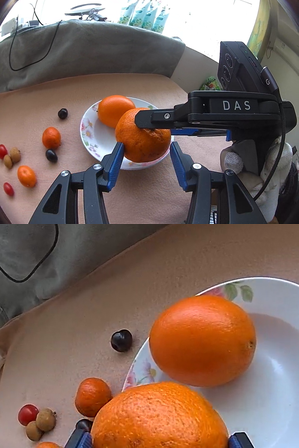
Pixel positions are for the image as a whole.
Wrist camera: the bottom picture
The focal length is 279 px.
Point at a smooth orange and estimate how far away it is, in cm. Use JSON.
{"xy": [202, 341], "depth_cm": 17.0}
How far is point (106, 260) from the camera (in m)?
0.389
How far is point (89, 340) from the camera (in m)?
0.363
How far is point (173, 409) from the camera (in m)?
0.113
